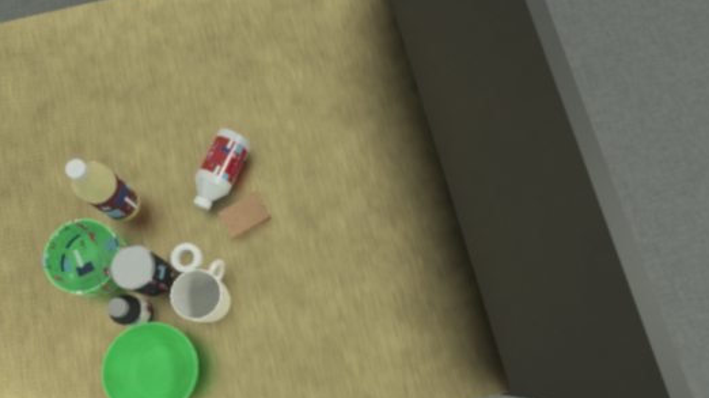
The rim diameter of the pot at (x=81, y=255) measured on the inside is 12cm.
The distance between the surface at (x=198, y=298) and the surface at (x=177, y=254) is 9cm.
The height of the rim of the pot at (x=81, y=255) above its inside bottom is 6cm.
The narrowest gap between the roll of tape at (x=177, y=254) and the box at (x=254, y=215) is 6cm.
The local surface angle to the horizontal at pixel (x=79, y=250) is 0°.
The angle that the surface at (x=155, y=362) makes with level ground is 0°.
